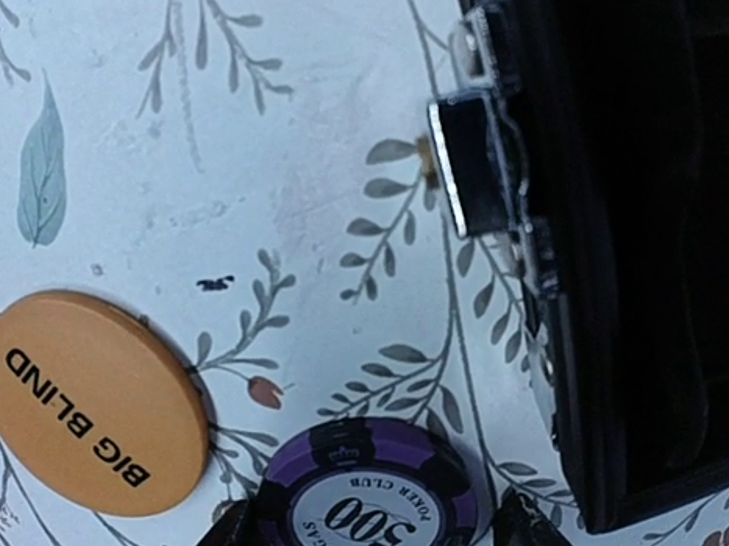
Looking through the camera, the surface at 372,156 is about 7.3 centimetres away.
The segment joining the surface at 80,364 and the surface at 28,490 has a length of 4.6 centimetres.
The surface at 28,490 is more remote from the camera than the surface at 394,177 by 2.3 centimetres.
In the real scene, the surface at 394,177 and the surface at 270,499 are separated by 5.8 centimetres, point to point.
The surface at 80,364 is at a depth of 8.2 centimetres.
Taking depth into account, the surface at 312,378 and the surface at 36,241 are 5.2 centimetres apart.
